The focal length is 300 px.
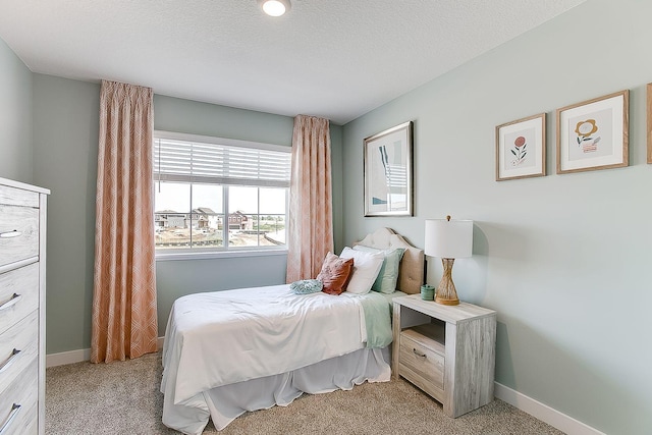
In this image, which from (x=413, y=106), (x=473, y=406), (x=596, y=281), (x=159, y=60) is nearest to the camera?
(x=596, y=281)

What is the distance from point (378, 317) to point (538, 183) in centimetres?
151

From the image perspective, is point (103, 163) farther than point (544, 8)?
Yes

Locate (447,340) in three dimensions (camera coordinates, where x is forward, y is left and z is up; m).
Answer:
(2.02, -0.82, -0.83)

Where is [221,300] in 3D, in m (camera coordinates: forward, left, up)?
(2.50, 0.87, -0.68)

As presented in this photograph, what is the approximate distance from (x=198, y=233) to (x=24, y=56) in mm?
1990

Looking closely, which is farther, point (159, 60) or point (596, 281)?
point (159, 60)

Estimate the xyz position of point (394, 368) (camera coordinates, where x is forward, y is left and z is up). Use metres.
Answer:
(2.47, -0.56, -1.23)

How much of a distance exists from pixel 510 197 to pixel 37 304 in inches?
112

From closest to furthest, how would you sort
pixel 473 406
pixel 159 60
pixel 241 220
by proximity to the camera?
pixel 473 406 < pixel 159 60 < pixel 241 220

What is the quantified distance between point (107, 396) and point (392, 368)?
217cm

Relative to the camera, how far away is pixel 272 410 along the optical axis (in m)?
2.05

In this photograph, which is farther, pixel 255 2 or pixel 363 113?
pixel 363 113

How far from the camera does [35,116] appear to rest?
264 centimetres

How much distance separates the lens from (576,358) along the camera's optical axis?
1.80 m

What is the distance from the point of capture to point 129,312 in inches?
113

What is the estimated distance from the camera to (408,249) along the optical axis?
2924mm

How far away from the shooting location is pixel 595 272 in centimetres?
173

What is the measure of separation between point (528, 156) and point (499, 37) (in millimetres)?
863

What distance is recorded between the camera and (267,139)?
3639mm

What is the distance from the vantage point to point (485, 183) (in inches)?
91.5

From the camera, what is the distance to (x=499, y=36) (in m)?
2.09

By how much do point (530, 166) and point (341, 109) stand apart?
212 centimetres
